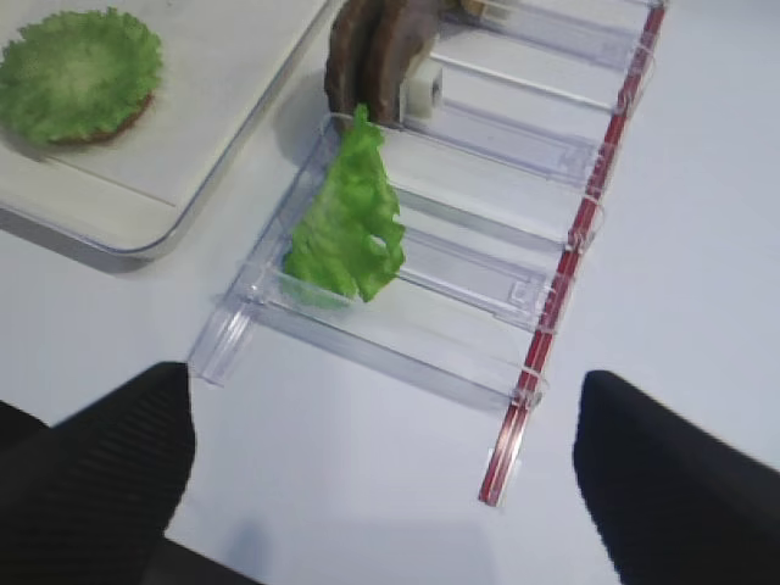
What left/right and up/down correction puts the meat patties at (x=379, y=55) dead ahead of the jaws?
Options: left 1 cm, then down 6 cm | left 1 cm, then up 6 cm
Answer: left 1 cm, then up 6 cm
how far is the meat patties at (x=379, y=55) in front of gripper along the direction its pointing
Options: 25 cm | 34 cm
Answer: 25 cm
